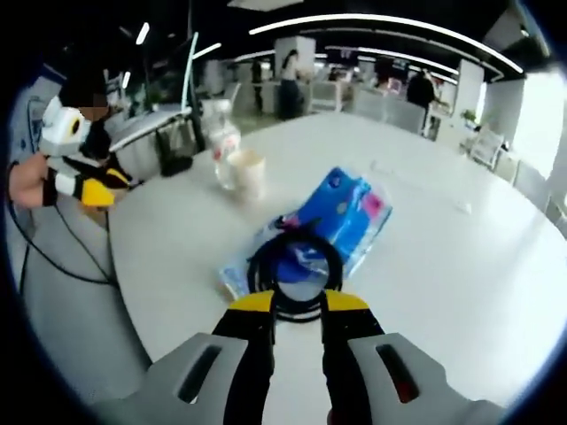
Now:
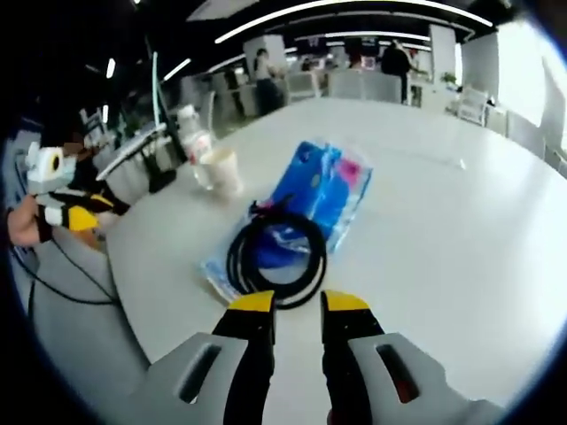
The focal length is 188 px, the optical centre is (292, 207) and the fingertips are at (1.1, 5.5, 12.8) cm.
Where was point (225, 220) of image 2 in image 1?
[244, 226]
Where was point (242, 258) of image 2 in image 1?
[260, 268]
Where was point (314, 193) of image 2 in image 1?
[339, 220]
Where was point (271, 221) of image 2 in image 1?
[295, 239]
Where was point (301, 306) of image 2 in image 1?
[314, 321]
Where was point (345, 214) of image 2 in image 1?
[362, 244]
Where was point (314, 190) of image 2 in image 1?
[340, 218]
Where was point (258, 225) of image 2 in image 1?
[281, 240]
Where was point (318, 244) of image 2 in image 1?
[336, 268]
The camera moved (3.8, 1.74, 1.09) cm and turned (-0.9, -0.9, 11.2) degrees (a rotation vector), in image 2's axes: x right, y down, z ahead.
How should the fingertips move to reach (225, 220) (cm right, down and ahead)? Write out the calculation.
Same point in image 1: (244, 226)
Lens distortion: too large to triangulate
Depth by eye ≈ 28.1 cm
Right of the camera ≈ -10.5 cm
Down from the camera ≈ 2.1 cm
From the fingertips = (right, down, depth) − fingertips = (-10.5, 2.1, 28.1) − (1.1, 5.5, 12.8) = (-11.6, -3.4, 15.3) cm
Would closing now pinch that exact spot? no
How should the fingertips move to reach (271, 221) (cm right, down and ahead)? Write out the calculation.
Same point in image 1: (295, 239)
Lens distortion: small
Corrected for the turn = (295, 239) rotated by (0.9, 0.9, -11.2) degrees = (304, 235)
Shift in x = 304 − 271 = 33 px
Pixels from centre = 304 − 292 = 12 px
Depth = (focal length × move right − pixels from centre × move ahead) ÷ shift = (188 × 3.8 − 12 × 1.09) ÷ 33 = (714.4 − 13.08) ÷ 33 = 701.32 ÷ 33 = 21.3 cm
Right of the camera = (x − centre x) × depth ÷ focal length = (271 − 292) × 21.3 ÷ 188 = -2.4 cm
Down from the camera = (y − centre y) × depth ÷ focal length = (221 − 207) × 21.3 ÷ 188 = 1.6 cm
From the fingertips = (right, down, depth) − fingertips = (-2.4, 1.6, 21.3) − (1.1, 5.5, 12.8) = (-3.5, -3.9, 8.5) cm
Would closing now pinch that exact spot? no
